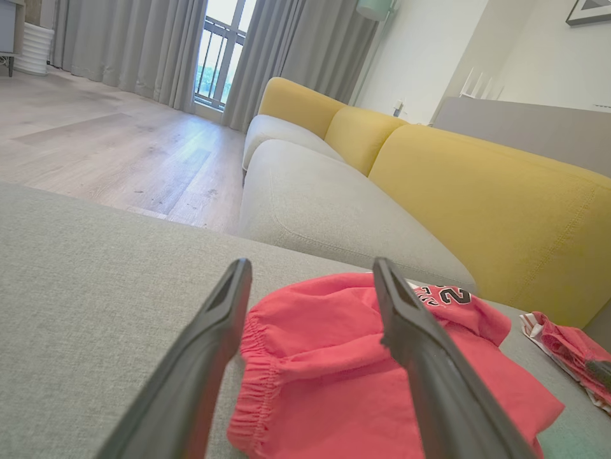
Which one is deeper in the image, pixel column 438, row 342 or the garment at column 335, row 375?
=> the garment at column 335, row 375
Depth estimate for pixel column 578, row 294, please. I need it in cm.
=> 72.0 centimetres
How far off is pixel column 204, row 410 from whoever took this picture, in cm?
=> 6.3 centimetres
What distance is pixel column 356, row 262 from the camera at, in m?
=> 0.634 metres
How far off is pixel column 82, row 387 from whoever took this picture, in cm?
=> 16.7 centimetres
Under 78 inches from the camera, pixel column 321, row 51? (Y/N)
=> N
